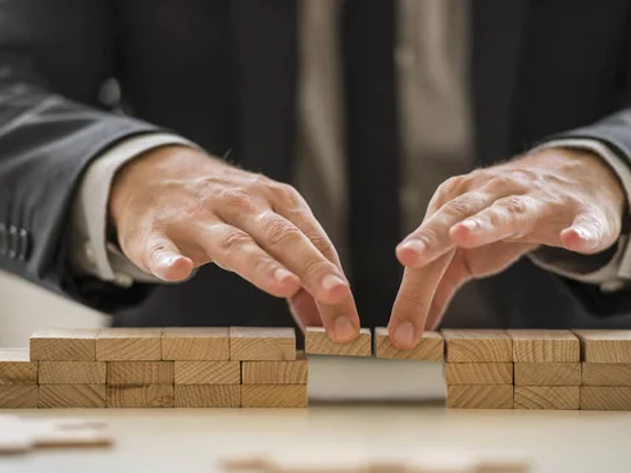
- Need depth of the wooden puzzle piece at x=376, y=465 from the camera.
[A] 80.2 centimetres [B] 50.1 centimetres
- [B] 50.1 centimetres
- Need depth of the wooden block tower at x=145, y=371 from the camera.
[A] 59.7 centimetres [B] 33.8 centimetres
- [A] 59.7 centimetres
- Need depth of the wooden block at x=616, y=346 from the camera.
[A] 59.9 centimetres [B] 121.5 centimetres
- [A] 59.9 centimetres
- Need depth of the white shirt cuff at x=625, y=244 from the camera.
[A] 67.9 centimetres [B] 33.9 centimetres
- [A] 67.9 centimetres
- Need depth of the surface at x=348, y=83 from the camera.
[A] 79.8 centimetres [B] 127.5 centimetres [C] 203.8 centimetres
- [A] 79.8 centimetres
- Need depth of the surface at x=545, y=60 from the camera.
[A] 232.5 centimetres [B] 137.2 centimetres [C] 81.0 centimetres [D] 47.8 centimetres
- [C] 81.0 centimetres
